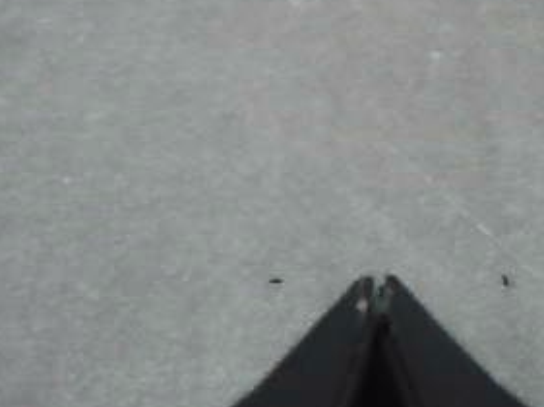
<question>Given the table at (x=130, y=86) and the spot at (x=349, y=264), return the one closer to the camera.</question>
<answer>That would be the spot at (x=349, y=264).</answer>
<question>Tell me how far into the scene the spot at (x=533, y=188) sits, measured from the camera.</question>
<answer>About 12.0 in.</answer>
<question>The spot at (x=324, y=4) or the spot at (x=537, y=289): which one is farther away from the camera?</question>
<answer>That would be the spot at (x=324, y=4).</answer>
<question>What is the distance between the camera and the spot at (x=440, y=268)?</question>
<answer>It's 11.1 in away.</answer>
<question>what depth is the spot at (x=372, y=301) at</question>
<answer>Somewhere near 4.8 in.</answer>
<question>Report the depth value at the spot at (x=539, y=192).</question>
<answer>It's roughly 12.0 in from the lens.</answer>
